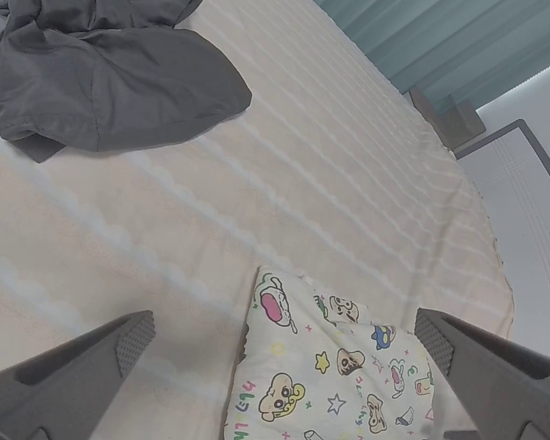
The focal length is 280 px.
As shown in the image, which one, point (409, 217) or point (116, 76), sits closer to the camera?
point (116, 76)

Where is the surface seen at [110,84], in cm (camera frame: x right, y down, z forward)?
(-14.9, -11.6, 21.0)

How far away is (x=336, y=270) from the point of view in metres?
0.395

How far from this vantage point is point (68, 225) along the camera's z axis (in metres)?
0.201

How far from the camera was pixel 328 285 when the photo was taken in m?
0.374

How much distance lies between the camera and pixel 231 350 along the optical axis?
0.258 m

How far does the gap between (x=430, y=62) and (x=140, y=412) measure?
5.849 feet

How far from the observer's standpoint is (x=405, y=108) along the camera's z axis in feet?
3.512

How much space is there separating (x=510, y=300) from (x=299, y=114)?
0.839m

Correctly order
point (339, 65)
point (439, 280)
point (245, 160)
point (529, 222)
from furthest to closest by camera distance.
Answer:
1. point (529, 222)
2. point (339, 65)
3. point (439, 280)
4. point (245, 160)

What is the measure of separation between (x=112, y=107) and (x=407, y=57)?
5.231ft

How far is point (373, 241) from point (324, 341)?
0.250 meters

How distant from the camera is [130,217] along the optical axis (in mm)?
239

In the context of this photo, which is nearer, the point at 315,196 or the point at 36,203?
the point at 36,203

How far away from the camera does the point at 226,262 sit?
28.9 cm

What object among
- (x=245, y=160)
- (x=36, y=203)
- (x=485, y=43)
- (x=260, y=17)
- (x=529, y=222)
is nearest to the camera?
(x=36, y=203)

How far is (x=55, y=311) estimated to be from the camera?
176 millimetres

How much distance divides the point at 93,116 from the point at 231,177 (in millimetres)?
171

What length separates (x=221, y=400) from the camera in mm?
233

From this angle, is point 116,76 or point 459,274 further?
point 459,274

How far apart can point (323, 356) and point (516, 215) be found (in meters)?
1.178

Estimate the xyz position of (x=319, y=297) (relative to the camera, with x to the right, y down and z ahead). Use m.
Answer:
(0.051, 0.092, 0.325)

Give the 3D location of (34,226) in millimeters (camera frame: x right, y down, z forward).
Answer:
(-191, 11, 183)
